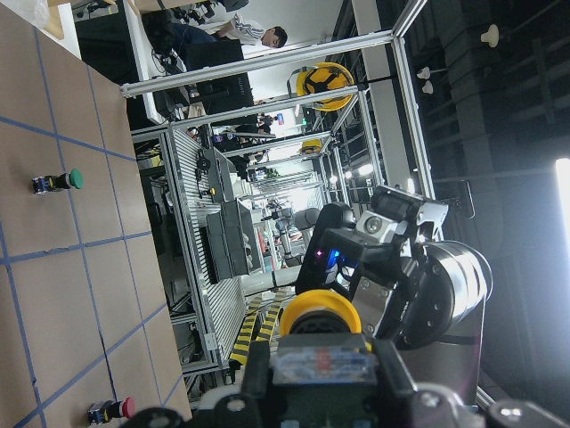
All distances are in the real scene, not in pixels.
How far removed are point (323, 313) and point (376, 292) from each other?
6.5 centimetres

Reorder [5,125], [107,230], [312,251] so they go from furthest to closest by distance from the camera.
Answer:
[107,230]
[5,125]
[312,251]

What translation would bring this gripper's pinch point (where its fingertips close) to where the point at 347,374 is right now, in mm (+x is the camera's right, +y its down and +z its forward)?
(6, -9, -35)

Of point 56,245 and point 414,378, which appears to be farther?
point 56,245

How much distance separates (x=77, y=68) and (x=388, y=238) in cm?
110.4

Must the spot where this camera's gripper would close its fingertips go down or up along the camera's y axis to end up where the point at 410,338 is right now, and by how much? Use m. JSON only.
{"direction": "down", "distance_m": 0.025}

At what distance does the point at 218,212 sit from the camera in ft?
7.263

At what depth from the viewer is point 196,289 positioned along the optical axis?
1.930 meters

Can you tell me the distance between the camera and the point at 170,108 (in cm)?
216.6

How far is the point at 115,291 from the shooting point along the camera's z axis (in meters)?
1.010

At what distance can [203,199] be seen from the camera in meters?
2.378

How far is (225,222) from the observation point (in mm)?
2214

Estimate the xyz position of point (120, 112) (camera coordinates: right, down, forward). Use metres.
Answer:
(-0.527, -0.325, 1.305)

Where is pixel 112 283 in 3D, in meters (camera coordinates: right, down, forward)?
(-0.424, 0.163, 1.003)

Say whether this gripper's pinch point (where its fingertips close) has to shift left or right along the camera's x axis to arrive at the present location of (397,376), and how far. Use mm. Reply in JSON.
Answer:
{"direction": "right", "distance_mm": 20}

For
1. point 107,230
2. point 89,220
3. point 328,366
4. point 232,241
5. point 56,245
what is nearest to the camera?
point 328,366

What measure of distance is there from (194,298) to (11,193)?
131.0 centimetres

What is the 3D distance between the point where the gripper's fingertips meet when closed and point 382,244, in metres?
0.063

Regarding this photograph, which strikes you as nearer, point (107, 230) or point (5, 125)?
point (5, 125)

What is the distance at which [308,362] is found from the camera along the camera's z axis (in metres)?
0.134

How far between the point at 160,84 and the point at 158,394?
3.118 feet

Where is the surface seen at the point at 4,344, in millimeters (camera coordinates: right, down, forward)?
(-418, 190, 608)

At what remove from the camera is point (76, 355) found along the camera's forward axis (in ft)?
2.586

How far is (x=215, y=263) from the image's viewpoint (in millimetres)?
2164

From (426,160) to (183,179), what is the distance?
116.2 centimetres

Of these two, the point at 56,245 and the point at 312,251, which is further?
the point at 56,245

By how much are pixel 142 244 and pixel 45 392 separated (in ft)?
2.018
